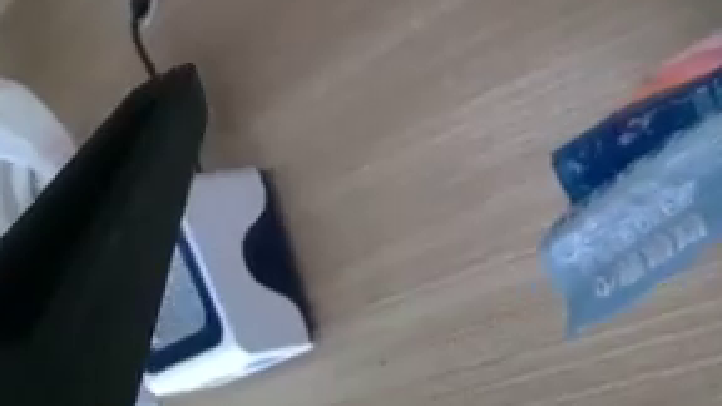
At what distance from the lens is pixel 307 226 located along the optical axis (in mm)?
475

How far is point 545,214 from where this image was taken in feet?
1.208

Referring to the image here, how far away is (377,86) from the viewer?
0.436 metres

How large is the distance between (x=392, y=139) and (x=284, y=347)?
4.97 inches

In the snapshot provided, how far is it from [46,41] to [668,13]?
520mm

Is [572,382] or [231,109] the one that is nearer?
[572,382]

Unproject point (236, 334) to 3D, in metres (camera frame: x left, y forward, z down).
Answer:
(0.062, 0.440, 0.067)

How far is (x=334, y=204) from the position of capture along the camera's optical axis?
46.0 cm

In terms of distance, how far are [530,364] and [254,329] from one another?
5.89 inches

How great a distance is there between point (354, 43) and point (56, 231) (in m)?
0.367

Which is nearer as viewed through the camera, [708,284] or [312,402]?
[708,284]

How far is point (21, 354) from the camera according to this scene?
80 millimetres

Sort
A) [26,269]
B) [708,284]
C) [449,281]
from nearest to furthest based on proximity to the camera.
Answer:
[26,269] < [708,284] < [449,281]

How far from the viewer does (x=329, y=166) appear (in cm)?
46.1

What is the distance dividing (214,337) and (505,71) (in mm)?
204

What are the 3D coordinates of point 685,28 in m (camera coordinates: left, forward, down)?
(-0.133, 0.319, -0.071)

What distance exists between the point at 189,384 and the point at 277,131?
0.150m

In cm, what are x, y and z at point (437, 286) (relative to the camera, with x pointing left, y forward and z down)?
(-3.9, 41.2, 4.1)

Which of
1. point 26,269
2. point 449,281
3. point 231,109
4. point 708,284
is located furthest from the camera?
point 231,109

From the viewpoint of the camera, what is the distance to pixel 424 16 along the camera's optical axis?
41.3 centimetres

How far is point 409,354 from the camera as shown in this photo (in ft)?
1.399

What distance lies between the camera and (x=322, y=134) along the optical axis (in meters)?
0.466

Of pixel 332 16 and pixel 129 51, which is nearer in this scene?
pixel 332 16
